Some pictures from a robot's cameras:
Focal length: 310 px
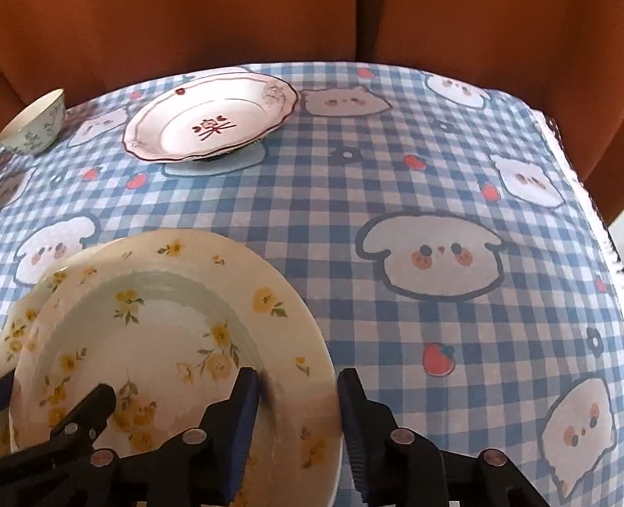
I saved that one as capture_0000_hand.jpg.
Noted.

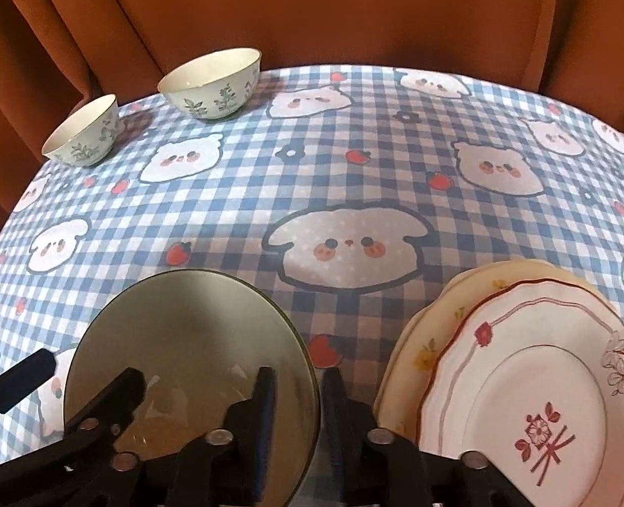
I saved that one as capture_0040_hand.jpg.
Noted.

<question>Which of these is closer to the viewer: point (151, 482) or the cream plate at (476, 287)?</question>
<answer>point (151, 482)</answer>
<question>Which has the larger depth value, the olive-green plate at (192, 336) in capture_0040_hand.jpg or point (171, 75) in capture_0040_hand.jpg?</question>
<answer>point (171, 75) in capture_0040_hand.jpg</answer>
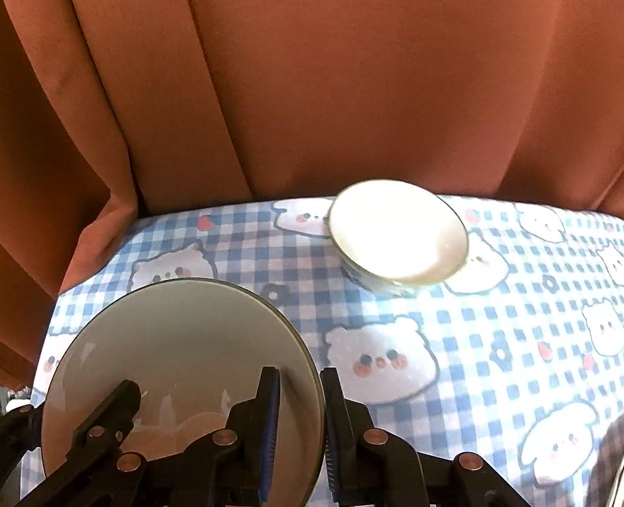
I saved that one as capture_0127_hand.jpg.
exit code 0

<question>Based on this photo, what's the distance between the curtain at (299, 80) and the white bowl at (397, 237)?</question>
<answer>about 18.3 cm</answer>
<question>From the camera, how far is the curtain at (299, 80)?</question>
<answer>about 26.1 cm</answer>
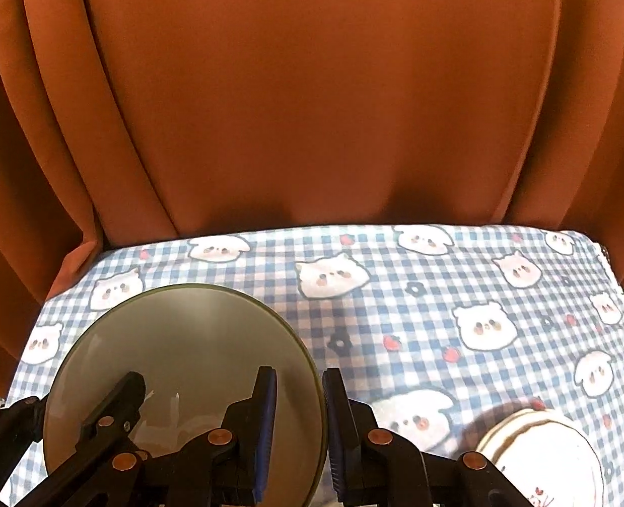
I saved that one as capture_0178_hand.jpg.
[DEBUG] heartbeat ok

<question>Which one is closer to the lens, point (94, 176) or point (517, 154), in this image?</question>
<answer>point (94, 176)</answer>
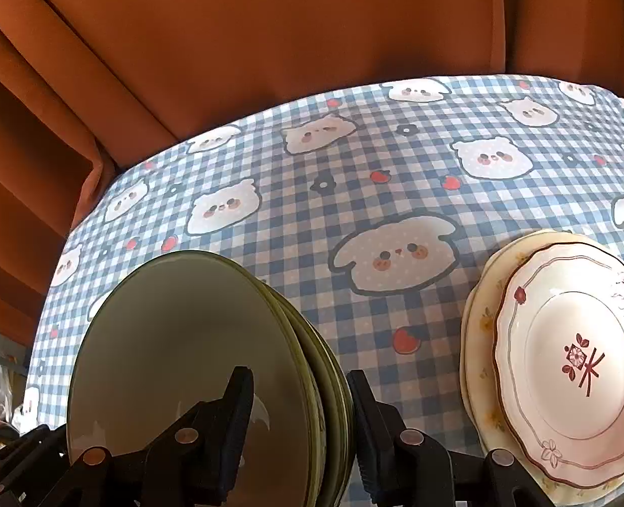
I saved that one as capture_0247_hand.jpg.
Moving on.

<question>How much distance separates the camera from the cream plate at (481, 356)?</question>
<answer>about 16.8 cm</answer>
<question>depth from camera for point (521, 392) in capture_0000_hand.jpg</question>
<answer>about 16.0 cm</answer>
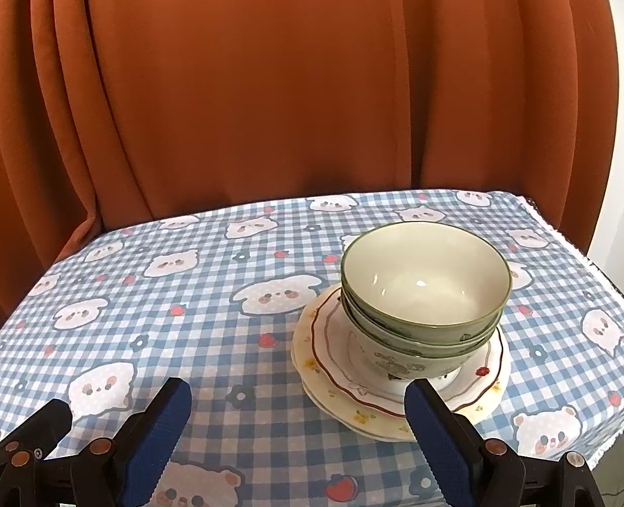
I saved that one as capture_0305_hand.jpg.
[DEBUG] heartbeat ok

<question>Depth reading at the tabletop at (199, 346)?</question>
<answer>about 32.5 cm</answer>
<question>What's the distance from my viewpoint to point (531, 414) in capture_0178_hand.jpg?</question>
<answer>about 23.6 cm</answer>
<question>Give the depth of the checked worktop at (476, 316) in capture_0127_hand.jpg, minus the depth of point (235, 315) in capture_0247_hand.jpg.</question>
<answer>16.5 cm</answer>
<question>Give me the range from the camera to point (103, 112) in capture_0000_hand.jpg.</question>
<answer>about 36.8 cm</answer>
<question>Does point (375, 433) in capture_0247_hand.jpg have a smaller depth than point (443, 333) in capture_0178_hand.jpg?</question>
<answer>yes</answer>
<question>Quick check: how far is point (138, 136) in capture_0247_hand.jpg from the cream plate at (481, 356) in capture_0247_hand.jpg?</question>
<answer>about 58.3 cm</answer>
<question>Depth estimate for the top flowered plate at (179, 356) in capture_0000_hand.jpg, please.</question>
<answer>about 14.3 cm</answer>
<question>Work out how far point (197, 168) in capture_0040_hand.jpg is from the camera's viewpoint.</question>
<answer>about 30.0 cm</answer>
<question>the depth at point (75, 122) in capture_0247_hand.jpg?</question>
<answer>about 37.8 cm</answer>
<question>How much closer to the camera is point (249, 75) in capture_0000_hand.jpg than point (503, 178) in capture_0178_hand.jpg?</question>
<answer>13.4 cm</answer>
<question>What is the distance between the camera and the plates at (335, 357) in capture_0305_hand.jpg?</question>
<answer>about 24.6 cm</answer>
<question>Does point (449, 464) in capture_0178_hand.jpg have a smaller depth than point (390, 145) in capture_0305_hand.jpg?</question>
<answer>yes</answer>
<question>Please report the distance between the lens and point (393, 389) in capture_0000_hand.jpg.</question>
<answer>about 16.3 cm</answer>
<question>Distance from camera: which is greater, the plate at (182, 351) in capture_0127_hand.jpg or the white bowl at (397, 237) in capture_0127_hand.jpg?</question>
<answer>the white bowl</answer>
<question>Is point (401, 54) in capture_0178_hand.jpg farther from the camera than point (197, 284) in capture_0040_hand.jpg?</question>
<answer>yes</answer>
